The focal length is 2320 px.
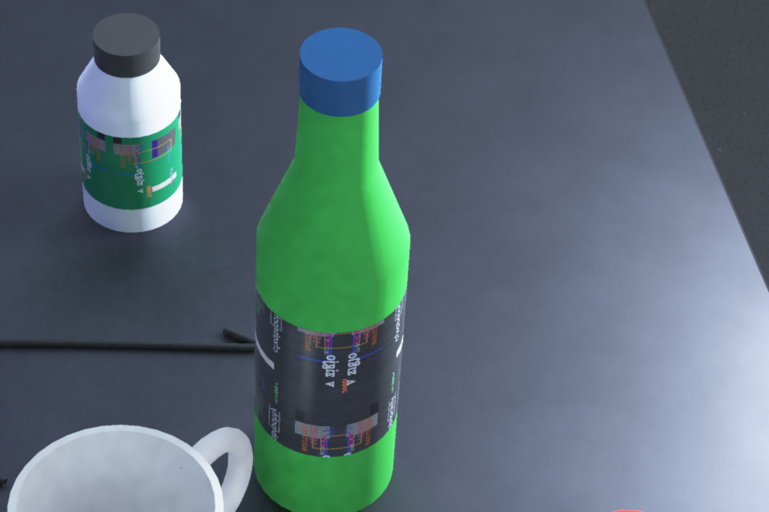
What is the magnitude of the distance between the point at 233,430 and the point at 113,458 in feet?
0.16

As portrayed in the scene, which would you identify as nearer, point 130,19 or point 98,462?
point 98,462

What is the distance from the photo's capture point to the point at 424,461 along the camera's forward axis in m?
1.01

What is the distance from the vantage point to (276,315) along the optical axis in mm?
906

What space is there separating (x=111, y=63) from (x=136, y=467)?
20.8cm

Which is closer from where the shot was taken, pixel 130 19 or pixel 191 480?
pixel 191 480

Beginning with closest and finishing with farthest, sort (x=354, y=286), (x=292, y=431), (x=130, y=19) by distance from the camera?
(x=354, y=286) → (x=292, y=431) → (x=130, y=19)

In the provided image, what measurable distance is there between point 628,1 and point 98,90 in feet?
1.07

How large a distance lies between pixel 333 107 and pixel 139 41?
224mm

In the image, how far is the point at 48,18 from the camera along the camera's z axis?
47.42 inches

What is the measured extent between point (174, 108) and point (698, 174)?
26.6 cm

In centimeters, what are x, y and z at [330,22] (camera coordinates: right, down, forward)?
(-2.8, -12.2, 121.3)

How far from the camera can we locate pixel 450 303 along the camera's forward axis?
1.07 meters

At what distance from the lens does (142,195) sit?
1.08 meters

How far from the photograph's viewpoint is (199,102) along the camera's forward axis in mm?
1164

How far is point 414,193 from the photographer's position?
1.12 meters

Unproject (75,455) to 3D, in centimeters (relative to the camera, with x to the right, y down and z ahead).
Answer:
(-12.0, 7.8, 90.5)

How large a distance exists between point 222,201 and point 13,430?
0.17 meters

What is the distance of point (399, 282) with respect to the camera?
2.963 ft

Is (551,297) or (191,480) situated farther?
(551,297)

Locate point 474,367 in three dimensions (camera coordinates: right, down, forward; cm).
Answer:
(4.1, 5.0, 104.7)

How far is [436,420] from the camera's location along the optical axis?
1.02 metres

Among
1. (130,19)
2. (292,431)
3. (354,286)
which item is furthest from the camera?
(130,19)
